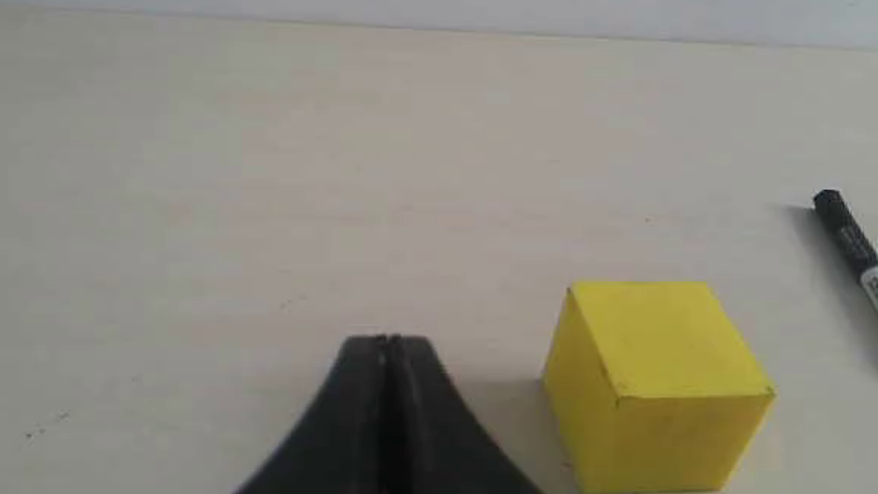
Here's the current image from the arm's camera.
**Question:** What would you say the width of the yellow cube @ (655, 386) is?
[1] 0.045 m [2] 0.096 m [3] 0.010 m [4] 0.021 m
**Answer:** 2

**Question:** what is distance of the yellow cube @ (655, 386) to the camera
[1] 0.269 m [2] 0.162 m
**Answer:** 1

